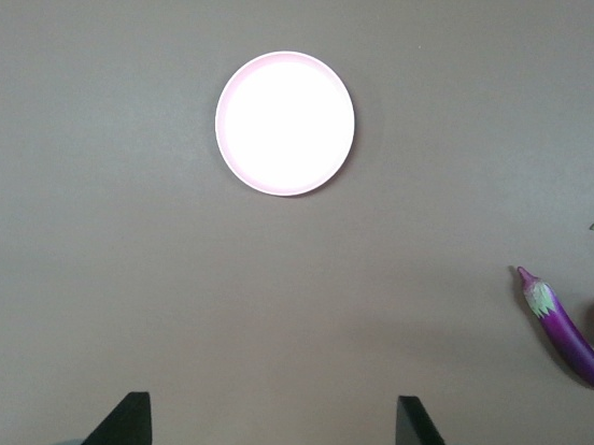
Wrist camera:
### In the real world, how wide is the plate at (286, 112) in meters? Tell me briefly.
To fit around the plate at (286, 112), the fingers should spread 0.198 m.

